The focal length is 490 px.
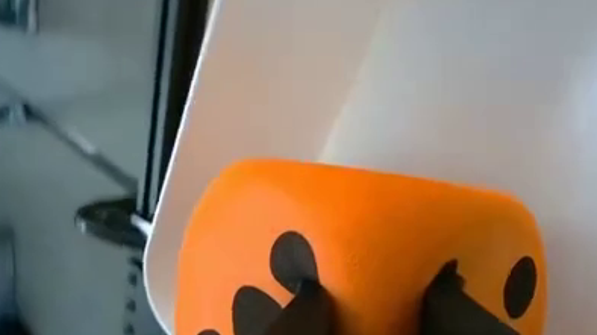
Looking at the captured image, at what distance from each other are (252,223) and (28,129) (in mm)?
2583

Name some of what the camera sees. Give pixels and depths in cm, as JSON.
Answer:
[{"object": "orange dotted die", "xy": [353, 262], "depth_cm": 8.9}]

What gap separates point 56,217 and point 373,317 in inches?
98.48

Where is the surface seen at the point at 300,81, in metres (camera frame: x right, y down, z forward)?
(0.001, -0.033, 0.196)

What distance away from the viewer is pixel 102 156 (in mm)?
1972

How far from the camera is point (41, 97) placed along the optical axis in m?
2.228

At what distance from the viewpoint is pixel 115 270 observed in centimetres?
202.6

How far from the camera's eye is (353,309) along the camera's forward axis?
0.087 meters

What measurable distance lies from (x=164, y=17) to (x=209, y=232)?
0.181 m

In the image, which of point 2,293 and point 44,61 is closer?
point 44,61

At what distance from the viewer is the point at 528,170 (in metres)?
0.171

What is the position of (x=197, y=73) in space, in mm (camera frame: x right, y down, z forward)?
(-32, -30, 164)

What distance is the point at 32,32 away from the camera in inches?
86.35

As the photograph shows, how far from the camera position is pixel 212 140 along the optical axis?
0.182 meters

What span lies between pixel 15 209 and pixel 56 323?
2.066ft

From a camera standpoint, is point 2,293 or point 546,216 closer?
point 546,216

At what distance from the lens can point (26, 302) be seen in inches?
106.43

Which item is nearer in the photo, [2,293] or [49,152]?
[49,152]
